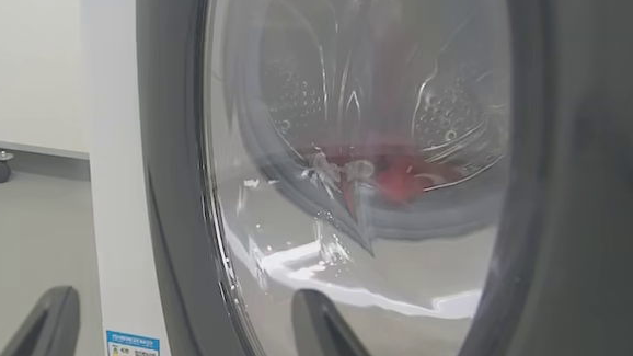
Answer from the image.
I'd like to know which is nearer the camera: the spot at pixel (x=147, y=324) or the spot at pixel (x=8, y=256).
The spot at pixel (x=147, y=324)
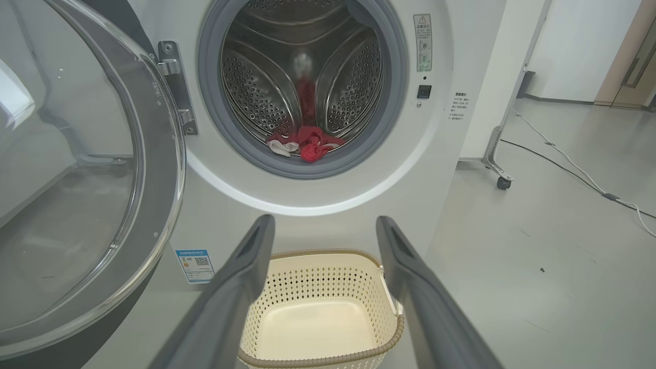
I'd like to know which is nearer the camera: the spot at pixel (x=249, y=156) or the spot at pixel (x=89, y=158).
The spot at pixel (x=89, y=158)
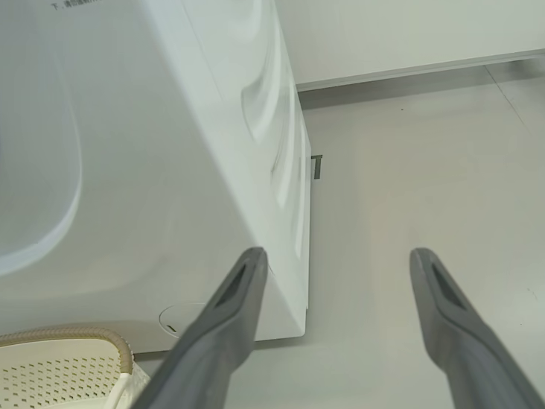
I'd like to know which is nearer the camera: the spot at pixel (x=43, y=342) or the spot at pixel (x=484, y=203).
The spot at pixel (x=43, y=342)
